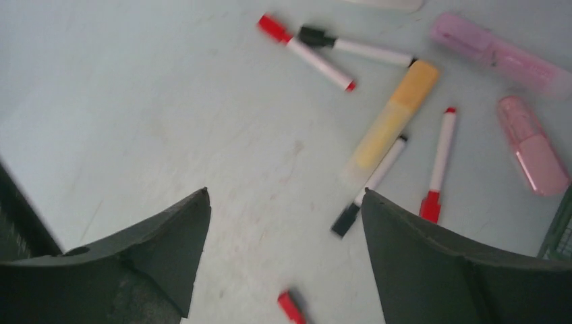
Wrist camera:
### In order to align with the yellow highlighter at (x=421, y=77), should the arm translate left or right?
Right

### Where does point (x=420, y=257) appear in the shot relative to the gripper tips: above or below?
Below

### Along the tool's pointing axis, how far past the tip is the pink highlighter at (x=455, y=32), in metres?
Approx. 0.150 metres

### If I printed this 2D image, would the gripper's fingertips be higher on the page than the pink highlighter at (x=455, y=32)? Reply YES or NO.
NO

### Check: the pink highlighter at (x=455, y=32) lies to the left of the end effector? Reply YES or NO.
NO

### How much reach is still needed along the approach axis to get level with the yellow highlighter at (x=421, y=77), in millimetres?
Approx. 122 millimetres

